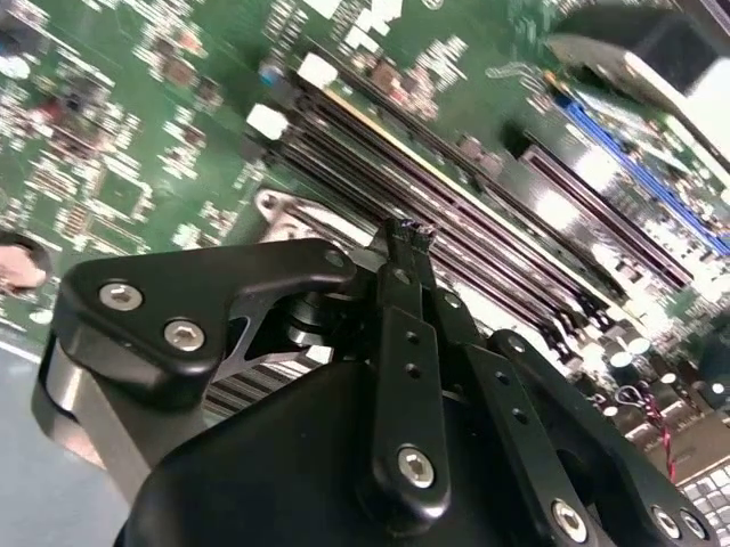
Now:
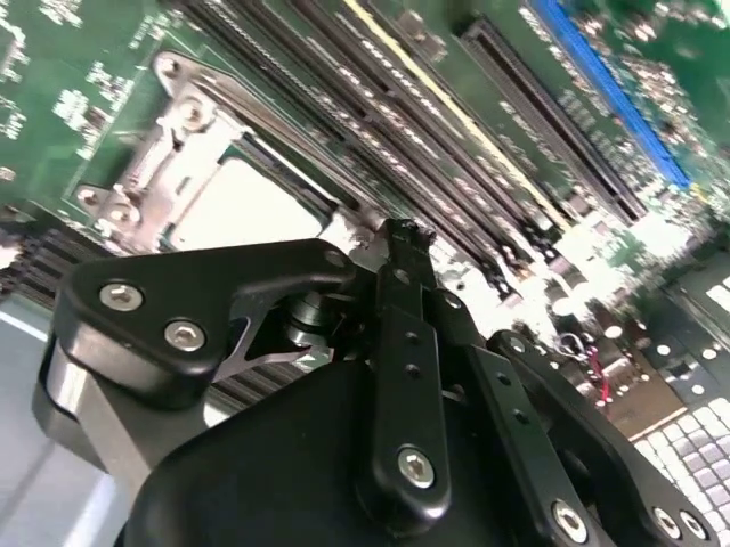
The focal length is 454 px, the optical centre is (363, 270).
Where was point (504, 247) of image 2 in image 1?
[561, 314]
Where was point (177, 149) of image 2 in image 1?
hidden
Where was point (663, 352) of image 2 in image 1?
[718, 391]
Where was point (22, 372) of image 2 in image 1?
hidden
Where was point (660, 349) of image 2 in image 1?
[715, 388]
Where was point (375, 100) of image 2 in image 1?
[442, 209]
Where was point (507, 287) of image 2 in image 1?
[567, 351]
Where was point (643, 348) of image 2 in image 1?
[699, 389]
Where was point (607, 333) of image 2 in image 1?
[663, 379]
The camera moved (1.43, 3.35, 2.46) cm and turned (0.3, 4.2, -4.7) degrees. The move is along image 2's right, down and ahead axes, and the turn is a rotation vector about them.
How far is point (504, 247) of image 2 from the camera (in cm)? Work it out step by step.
Same point in image 1: (561, 314)
Lens distortion: small
With the camera's turn undone = (561, 314) rotated by (-0.3, -4.2, 4.7) degrees = (518, 329)
Shift in y = 329 - 247 = 82 px
Pixels from centre = 329 - 270 = 59 px
Depth = (focal length · move down - pixels from centre · move ahead) / shift = (454 · 3.35 - 59 · 2.46) / 82 = (1520.9 - 145.14) / 82 = 1375.76 / 82 = 16.8 cm
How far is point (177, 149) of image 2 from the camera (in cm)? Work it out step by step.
Same point in image 1: hidden, so can't triangulate
Estimated depth ≈ 14.3 cm
